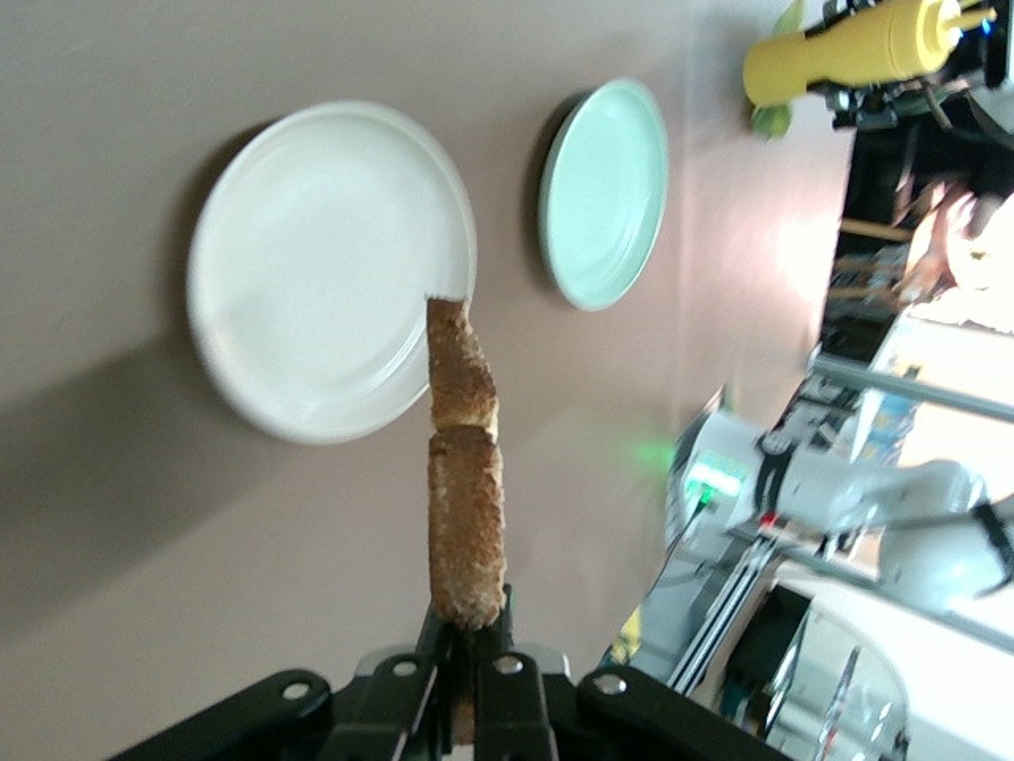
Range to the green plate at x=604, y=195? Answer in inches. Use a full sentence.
The green plate at x=604, y=195 has a depth from the camera of 23.9 in.

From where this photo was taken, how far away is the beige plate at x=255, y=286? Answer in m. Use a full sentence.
In this image, the depth of the beige plate at x=255, y=286 is roughly 0.338 m.

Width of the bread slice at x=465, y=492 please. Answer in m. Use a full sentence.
The real-world width of the bread slice at x=465, y=492 is close to 0.016 m.

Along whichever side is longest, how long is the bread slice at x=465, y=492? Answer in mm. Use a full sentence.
The maximum extent of the bread slice at x=465, y=492 is roughly 45 mm.

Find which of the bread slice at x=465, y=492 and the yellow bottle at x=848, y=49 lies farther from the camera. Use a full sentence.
Between the bread slice at x=465, y=492 and the yellow bottle at x=848, y=49, the greater distance from the camera belongs to the yellow bottle.

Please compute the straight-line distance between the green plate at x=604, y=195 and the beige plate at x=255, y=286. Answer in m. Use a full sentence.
The distance separating the green plate at x=604, y=195 and the beige plate at x=255, y=286 is roughly 0.380 m.

